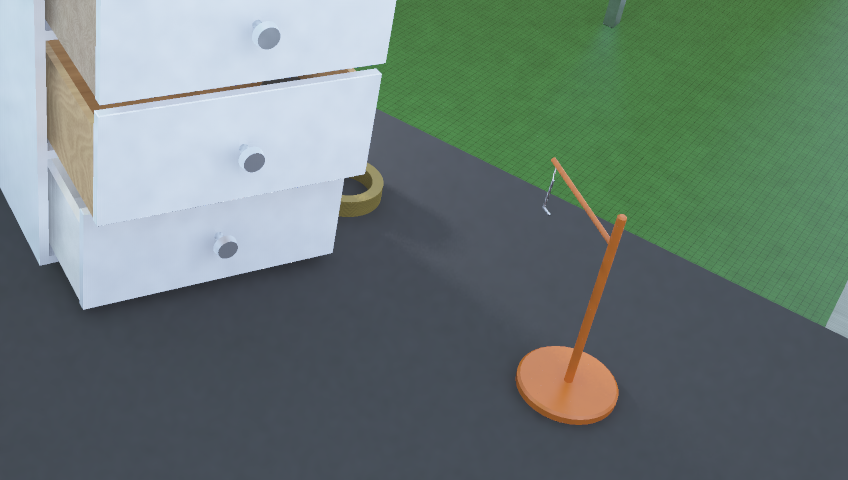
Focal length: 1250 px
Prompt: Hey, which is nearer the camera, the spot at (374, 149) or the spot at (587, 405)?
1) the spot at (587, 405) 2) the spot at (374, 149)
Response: 1)

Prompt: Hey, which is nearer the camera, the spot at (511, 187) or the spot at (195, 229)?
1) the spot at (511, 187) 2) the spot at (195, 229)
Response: 2)

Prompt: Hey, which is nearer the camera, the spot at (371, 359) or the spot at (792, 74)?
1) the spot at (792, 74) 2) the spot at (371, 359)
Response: 2)

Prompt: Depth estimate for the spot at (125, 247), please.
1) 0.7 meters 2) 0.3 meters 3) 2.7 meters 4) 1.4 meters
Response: 4)

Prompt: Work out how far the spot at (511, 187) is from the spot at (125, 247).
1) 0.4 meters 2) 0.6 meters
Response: 2)

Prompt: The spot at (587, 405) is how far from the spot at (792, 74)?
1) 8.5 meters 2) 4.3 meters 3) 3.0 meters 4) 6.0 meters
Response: 3)

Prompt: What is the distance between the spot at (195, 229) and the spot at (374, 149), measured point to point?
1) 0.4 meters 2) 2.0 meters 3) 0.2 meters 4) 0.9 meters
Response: 1)

